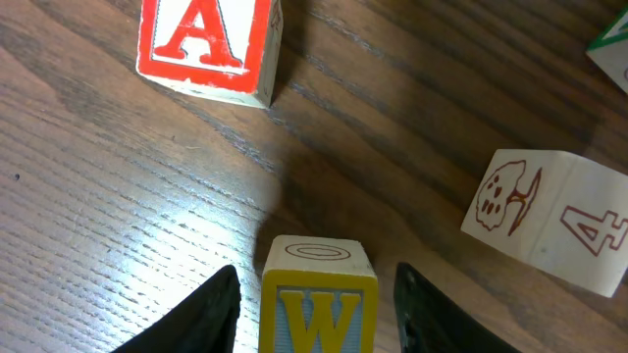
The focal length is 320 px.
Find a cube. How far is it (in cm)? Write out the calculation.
Pixel: (319, 279)
Edge pixels: (262, 293), (377, 299)
Span in pixels = √((377 − 262)² + (299 − 293)²) = 115 px
Real span ≈ 2.9 cm
Depth = focal length × real span ÷ span in pixels = 320 × 2.9 ÷ 115 = 8.1 cm
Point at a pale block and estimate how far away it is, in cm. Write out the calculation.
Pixel: (556, 224)
Edge pixels: (535, 266), (582, 158)
Span in pixels = √((582 − 535)² + (266 − 158)²) = 118 px
Real span ≈ 3.0 cm
Depth = focal length × real span ÷ span in pixels = 320 × 3.0 ÷ 118 = 8.1 cm
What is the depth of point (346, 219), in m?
0.110
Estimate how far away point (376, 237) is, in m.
0.110
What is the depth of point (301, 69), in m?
0.105
